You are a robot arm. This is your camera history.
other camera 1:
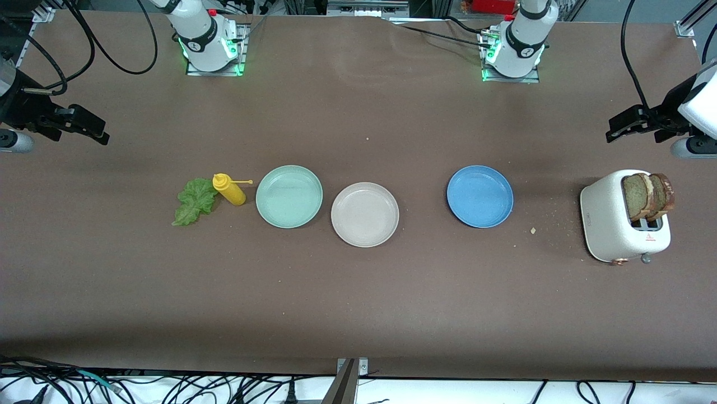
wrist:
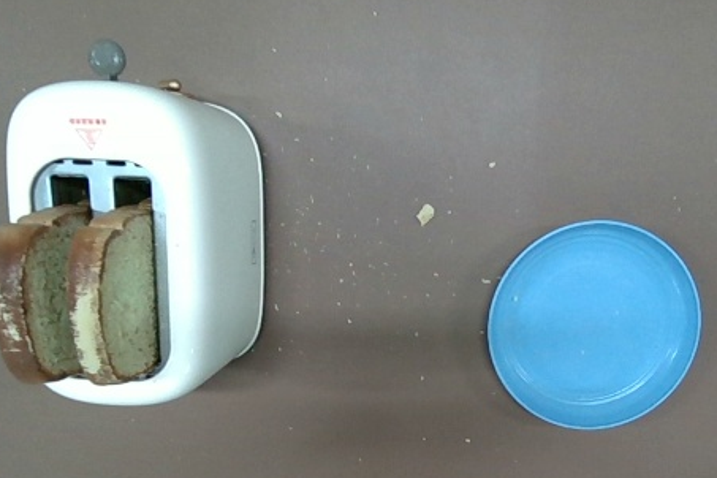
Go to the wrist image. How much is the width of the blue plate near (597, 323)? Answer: 19.9 cm.
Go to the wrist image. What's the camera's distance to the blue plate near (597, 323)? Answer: 58.3 cm.
